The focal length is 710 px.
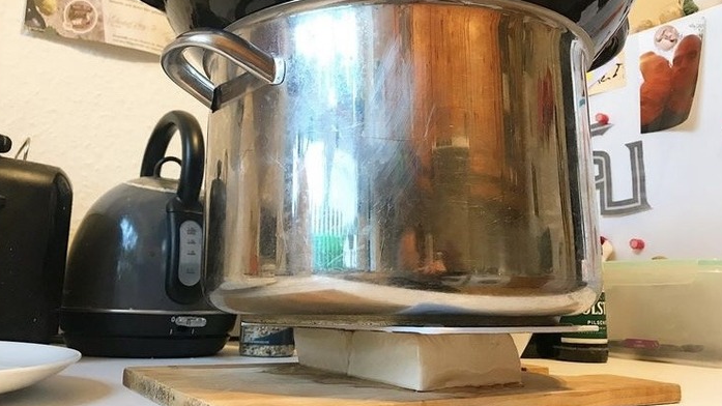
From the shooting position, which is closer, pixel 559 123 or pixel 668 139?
pixel 559 123

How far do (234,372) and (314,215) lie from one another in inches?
7.7

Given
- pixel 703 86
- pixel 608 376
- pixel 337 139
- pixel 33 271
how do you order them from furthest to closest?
pixel 703 86 > pixel 33 271 > pixel 608 376 > pixel 337 139

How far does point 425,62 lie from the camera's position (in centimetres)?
46

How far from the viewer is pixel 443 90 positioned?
1.50 ft

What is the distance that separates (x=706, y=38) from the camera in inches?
42.7

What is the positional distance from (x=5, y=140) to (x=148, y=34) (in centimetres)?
36

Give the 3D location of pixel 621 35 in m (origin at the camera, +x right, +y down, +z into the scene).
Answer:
(0.24, -0.15, 0.66)

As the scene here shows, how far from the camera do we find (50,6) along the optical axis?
0.96 m

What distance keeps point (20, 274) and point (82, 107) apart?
1.16ft

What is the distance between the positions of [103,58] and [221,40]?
23.4 inches

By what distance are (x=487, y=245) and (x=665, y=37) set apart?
857 millimetres

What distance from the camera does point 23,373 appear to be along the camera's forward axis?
42cm

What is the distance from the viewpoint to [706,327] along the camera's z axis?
836mm

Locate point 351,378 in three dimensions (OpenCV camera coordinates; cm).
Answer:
(-1, 13, 55)

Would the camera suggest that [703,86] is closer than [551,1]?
No

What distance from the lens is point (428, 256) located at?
1.43ft

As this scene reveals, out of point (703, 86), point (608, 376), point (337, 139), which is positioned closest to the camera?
point (337, 139)

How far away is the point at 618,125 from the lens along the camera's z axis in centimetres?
120

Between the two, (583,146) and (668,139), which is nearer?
(583,146)

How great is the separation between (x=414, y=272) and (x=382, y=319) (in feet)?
0.18

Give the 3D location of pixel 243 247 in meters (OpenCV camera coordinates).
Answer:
(-0.08, 0.03, 0.49)

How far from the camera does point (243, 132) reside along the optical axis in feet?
1.68
